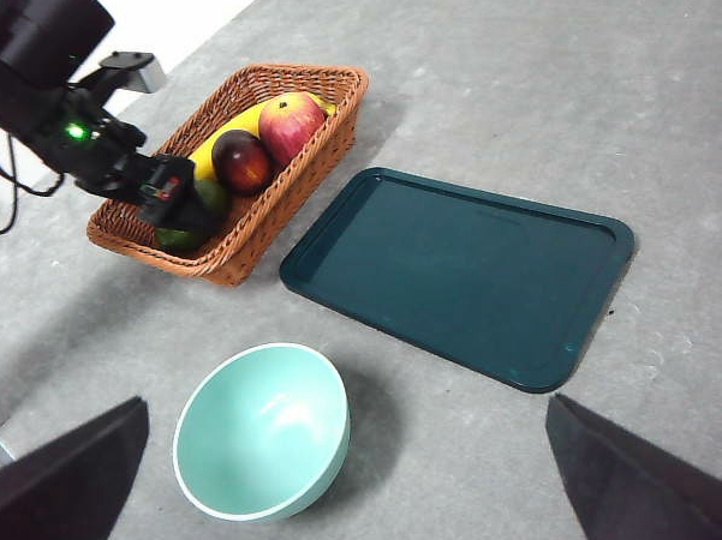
- By how much, and which way, is the dark teal tray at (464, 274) off to the side of the gripper?
- Right by 0.095 meters
- The dark teal tray: how far in front of the fingers, along the direction the hand points?
- Around 0.309 meters
